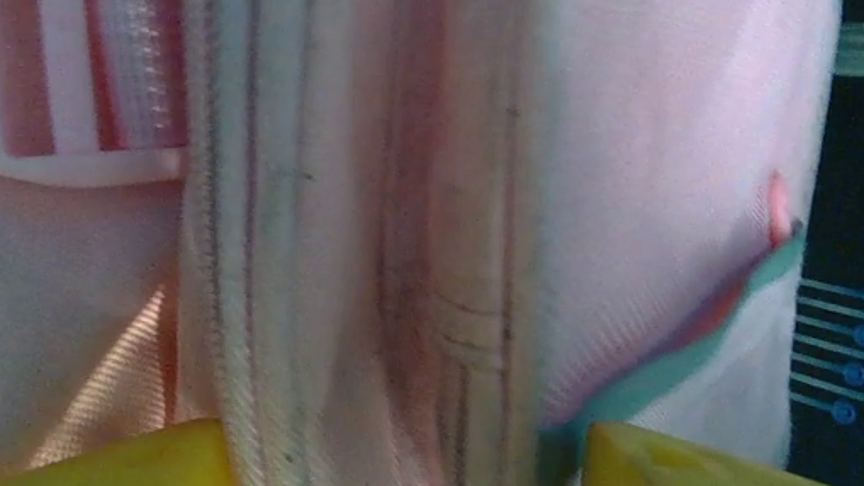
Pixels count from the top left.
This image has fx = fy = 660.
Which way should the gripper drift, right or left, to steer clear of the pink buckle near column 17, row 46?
right
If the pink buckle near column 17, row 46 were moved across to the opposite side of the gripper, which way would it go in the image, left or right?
right
